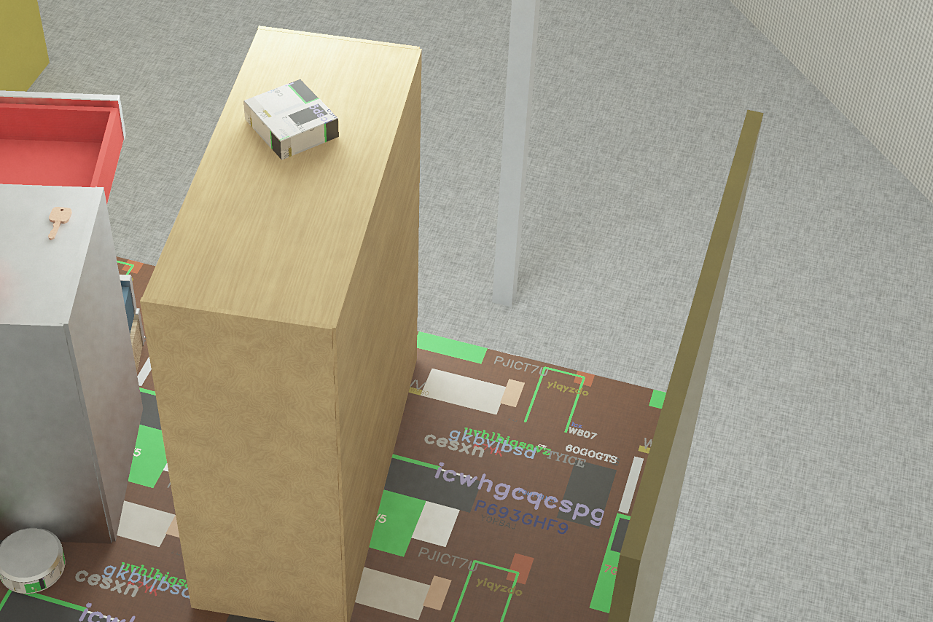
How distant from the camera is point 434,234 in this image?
3.58m

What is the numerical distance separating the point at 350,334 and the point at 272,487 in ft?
0.76

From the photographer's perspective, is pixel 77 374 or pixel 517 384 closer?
pixel 77 374

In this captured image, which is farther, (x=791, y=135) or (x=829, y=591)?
(x=791, y=135)

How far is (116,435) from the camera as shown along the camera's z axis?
2087 millimetres

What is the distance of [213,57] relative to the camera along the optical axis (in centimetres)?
398.8

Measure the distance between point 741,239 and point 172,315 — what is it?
85.62 inches

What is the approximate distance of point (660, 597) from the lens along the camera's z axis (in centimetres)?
292.9

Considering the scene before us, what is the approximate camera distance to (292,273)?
1663 mm

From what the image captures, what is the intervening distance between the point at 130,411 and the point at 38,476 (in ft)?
0.66

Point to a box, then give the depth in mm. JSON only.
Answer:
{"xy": [291, 119], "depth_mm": 1790}

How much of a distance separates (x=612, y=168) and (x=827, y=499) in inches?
40.35

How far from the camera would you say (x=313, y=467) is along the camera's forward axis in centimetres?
178.3

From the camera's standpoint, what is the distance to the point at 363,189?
1.76 meters

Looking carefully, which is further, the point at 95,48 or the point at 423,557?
the point at 95,48

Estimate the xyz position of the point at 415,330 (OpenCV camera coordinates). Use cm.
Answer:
(-7.3, 2.8, 228.4)

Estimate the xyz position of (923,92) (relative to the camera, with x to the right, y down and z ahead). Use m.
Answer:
(1.039, -0.498, 3.609)

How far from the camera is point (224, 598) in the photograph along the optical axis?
2.01 meters
